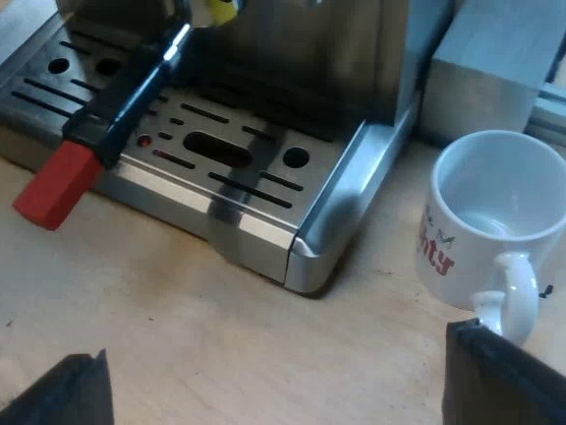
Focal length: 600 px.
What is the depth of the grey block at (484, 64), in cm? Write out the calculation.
Real span ≈ 7.6 cm
Endpoints: (439, 45), (540, 89)
Span in the image = √((540 − 439)² + (89 − 45)²) = 110 px
Distance from the camera = focal length × real span ÷ span in the image = 600 × 7.6 ÷ 110 = 41.5 cm
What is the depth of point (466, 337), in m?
0.100
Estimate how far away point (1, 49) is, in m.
0.523
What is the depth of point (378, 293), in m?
0.428
